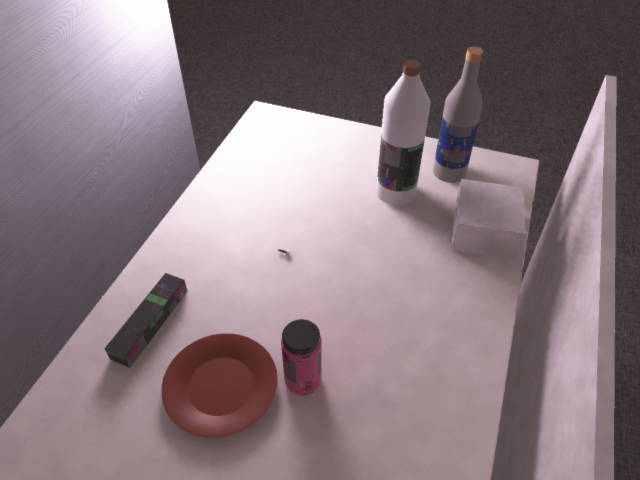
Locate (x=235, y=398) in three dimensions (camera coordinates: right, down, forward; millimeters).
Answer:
(-136, 255, 918)

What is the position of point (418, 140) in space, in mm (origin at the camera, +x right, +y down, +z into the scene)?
(193, -195, 1117)

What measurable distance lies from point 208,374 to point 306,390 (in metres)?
0.169

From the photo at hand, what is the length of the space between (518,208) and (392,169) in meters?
0.259

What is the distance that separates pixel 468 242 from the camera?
3.669 feet

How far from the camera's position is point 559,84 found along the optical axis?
286.1cm

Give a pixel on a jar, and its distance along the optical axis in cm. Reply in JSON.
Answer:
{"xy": [302, 356], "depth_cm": 84.0}

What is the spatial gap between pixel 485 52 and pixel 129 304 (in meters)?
2.636

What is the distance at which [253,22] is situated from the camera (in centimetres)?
331.9

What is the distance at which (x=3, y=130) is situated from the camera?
102.7 centimetres

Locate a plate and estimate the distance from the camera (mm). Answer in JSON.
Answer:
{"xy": [219, 385], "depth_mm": 934}

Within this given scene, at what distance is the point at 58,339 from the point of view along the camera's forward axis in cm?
132.6

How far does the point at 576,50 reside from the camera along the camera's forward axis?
10.149 ft

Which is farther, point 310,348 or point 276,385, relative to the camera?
point 276,385

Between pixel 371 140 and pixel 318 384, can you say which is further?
pixel 371 140

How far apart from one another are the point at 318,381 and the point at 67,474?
0.395 meters

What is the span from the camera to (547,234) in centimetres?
139.1

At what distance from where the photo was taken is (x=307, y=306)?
1.048m

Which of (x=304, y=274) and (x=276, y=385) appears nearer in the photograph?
(x=276, y=385)
